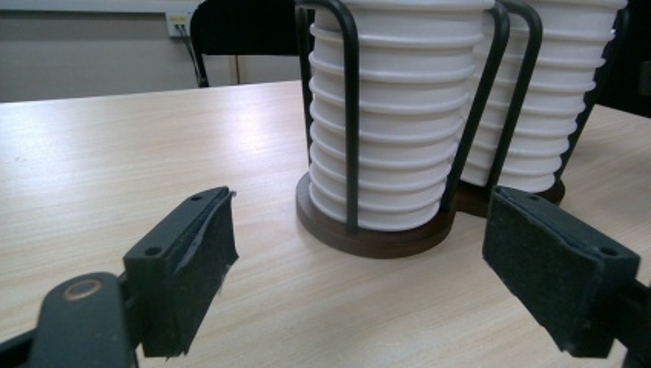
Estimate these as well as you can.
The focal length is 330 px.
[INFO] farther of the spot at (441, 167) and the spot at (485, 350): the spot at (441, 167)
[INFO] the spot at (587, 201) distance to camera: 0.254 m
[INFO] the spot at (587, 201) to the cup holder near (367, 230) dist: 0.187 m
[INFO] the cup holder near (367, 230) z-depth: 0.193 m
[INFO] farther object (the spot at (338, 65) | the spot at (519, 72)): the spot at (519, 72)
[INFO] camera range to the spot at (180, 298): 0.066 m
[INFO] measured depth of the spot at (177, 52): 1.358 m
